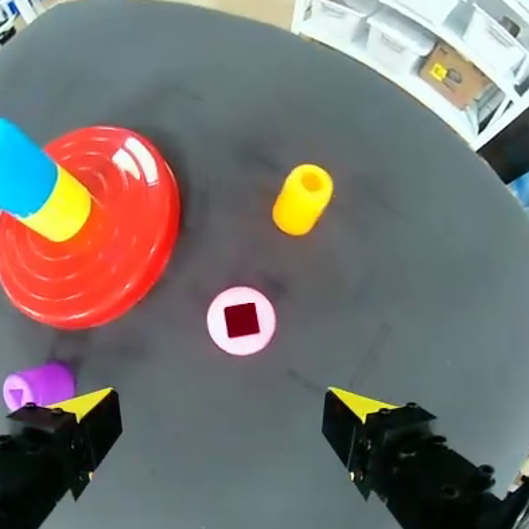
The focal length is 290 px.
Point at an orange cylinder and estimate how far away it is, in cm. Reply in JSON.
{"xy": [300, 199], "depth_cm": 16.0}
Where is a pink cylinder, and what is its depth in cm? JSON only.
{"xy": [241, 319], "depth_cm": 15.0}
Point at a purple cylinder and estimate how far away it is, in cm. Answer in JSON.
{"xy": [41, 384], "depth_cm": 15.5}
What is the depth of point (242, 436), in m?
0.188
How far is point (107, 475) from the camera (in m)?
0.182
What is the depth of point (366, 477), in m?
0.065
